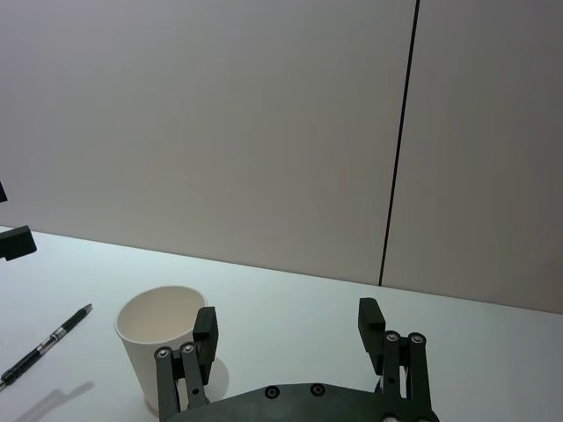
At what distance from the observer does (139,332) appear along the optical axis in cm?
36.4

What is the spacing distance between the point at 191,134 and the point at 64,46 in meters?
0.24

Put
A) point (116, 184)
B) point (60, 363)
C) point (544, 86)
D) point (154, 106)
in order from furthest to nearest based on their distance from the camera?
1. point (116, 184)
2. point (154, 106)
3. point (60, 363)
4. point (544, 86)

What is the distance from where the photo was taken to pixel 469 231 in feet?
1.61

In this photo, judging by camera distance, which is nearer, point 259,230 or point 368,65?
point 368,65

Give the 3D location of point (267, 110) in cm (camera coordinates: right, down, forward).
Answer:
(-1.8, -14.5, 49.8)

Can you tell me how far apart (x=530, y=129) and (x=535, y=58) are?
0.263 ft

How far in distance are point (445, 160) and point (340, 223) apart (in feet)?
0.57

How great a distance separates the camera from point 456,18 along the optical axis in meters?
0.39

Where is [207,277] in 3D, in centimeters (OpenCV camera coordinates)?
(-12.4, 11.3, 59.2)

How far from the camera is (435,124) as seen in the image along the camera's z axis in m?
0.44

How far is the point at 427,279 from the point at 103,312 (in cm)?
50.1

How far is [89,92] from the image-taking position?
568 mm

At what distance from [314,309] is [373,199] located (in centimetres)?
18.7

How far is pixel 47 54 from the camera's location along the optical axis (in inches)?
21.90

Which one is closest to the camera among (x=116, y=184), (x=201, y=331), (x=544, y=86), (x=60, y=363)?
(x=201, y=331)

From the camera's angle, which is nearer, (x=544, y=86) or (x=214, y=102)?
(x=544, y=86)

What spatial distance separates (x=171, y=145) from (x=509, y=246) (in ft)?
1.75

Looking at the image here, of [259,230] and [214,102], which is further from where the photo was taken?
[259,230]

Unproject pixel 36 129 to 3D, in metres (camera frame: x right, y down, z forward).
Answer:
(-0.449, -0.151, 0.632)

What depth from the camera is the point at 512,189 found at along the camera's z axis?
17.65 inches

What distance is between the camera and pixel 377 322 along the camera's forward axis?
0.493 feet

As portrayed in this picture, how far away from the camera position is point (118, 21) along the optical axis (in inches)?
19.75
